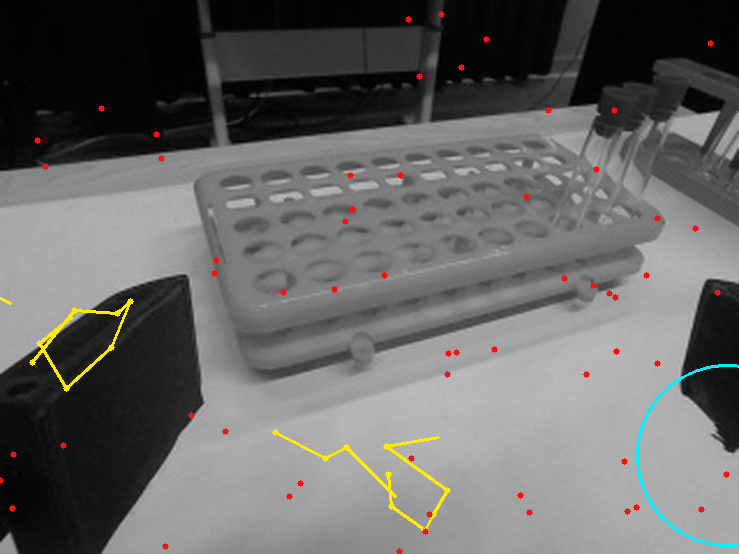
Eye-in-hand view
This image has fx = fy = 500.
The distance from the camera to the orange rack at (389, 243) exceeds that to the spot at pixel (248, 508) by 2 inches.
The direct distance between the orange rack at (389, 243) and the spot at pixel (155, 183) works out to 10 inches.
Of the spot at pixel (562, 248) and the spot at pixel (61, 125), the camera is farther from the spot at pixel (61, 125).
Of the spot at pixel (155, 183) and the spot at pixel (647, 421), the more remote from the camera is the spot at pixel (155, 183).
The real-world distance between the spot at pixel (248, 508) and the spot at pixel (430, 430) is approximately 3 inches.
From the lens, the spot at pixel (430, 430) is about 9 inches away.
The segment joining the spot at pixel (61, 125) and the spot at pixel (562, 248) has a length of 81 inches.
